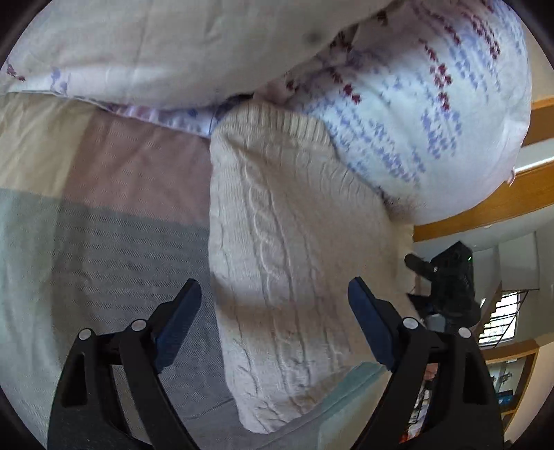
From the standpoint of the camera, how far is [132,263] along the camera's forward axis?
0.098m

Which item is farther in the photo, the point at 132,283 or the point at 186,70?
the point at 132,283

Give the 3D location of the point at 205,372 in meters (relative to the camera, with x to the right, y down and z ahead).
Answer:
(-0.047, 0.096, 0.110)

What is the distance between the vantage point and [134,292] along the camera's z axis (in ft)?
0.313

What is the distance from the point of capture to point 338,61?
12.0 centimetres

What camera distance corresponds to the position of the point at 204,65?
0.249 feet

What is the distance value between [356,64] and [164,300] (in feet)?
0.680

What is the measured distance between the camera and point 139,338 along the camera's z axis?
0.058 meters

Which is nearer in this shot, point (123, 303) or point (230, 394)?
point (123, 303)

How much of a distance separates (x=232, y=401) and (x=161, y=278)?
4.15 inches

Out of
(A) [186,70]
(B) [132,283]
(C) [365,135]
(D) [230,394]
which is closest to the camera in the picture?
(A) [186,70]

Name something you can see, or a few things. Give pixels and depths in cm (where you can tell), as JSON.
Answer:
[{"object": "bed cover", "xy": [104, 225], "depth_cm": 8.9}, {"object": "folded cream cable-knit sweater", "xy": [287, 263]}]

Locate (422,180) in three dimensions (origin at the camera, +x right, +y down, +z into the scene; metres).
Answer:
(0.162, -0.052, 0.192)

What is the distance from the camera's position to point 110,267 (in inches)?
3.47

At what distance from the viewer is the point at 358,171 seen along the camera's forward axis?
203 mm

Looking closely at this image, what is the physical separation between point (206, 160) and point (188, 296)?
0.307ft

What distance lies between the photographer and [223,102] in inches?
5.13

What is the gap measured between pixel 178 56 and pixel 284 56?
0.060m
